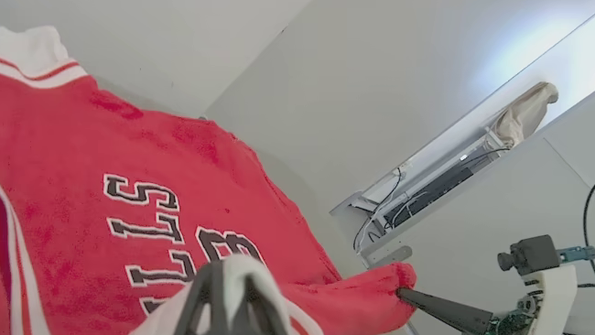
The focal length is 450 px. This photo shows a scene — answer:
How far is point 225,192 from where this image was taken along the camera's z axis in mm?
425

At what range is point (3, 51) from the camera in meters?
0.285

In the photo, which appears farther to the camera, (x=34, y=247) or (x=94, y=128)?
(x=94, y=128)

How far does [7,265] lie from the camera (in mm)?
186

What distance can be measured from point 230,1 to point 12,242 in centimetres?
56.5

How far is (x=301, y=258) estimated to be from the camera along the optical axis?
0.463 meters

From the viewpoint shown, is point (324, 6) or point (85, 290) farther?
point (324, 6)

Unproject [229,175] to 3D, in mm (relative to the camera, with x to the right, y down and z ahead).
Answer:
(-70, 7, 461)

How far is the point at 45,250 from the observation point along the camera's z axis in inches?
8.29

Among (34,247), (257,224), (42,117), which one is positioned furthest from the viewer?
(257,224)

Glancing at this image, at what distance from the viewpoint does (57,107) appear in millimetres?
301

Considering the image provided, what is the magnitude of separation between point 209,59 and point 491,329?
1.820ft

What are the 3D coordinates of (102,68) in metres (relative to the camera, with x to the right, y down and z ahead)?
(-0.277, -0.144, 0.624)

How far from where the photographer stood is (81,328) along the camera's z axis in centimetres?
19.8

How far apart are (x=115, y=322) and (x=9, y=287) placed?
2.22 inches

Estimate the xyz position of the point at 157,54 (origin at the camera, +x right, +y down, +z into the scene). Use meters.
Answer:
(-0.209, -0.171, 0.670)

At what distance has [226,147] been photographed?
0.480 m

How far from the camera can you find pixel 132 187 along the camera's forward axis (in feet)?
1.005

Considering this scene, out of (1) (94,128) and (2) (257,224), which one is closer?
(1) (94,128)

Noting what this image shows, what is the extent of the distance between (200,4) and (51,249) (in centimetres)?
51.5

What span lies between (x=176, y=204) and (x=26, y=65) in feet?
0.478

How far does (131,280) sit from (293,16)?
2.154 ft

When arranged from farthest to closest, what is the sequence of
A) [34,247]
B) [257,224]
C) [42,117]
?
[257,224] > [42,117] > [34,247]
